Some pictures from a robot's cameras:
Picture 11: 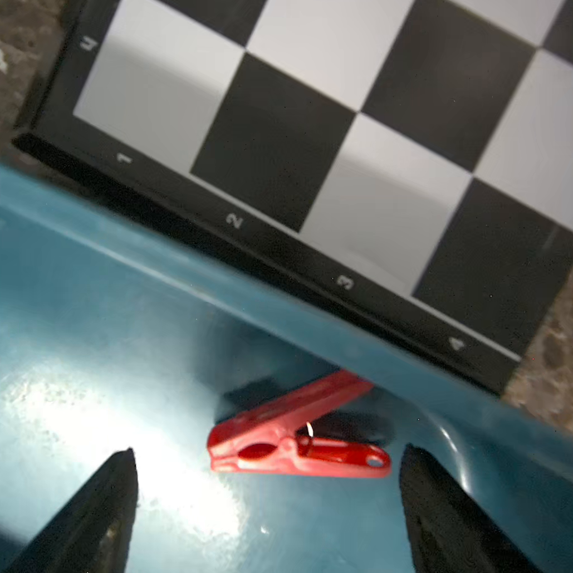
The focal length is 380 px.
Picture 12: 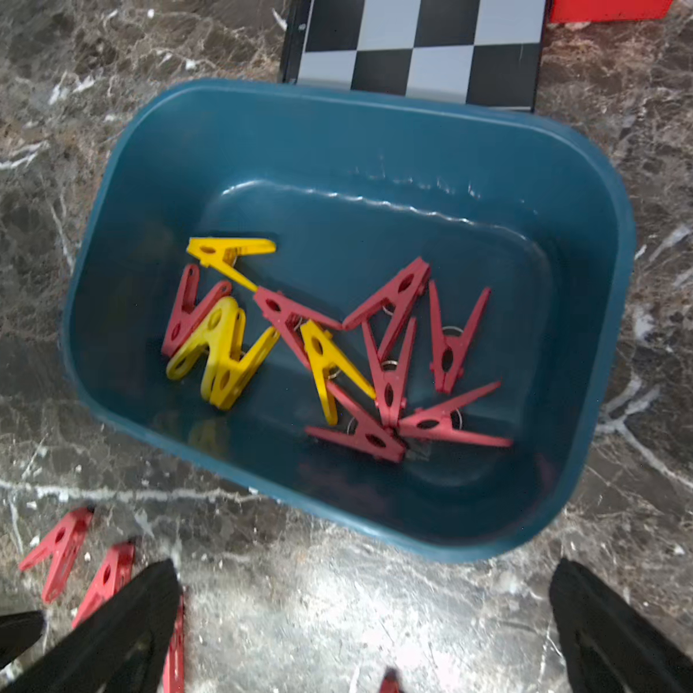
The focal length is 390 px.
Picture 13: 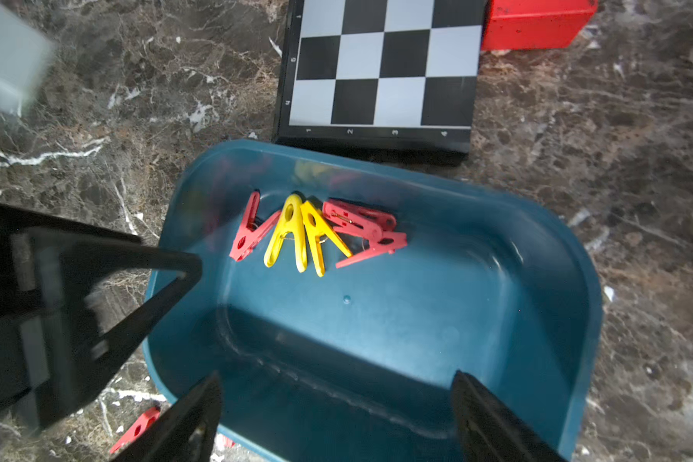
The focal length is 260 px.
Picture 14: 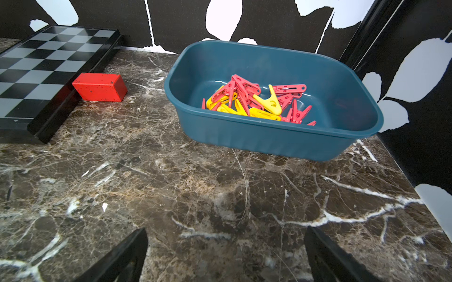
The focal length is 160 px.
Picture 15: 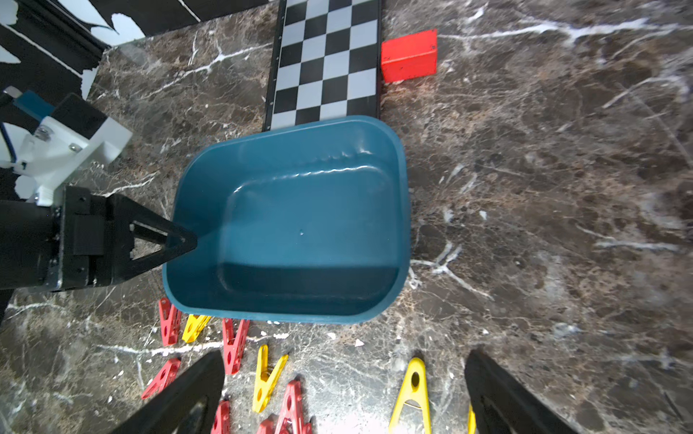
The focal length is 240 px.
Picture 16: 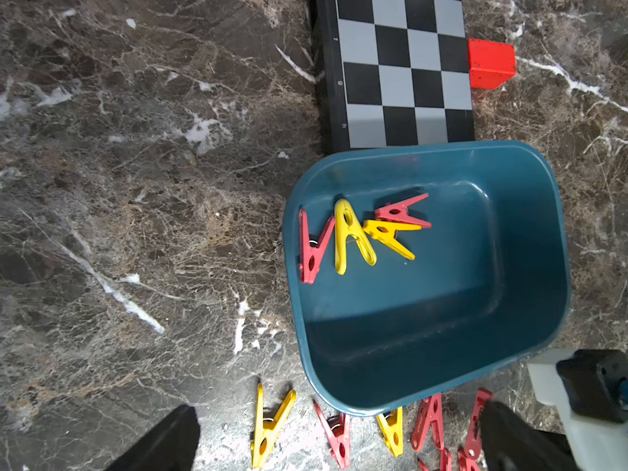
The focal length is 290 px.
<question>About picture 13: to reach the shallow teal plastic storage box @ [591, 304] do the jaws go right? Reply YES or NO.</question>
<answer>YES</answer>
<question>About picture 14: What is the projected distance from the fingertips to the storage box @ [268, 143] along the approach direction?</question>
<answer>That'd be 11.0 centimetres.</answer>
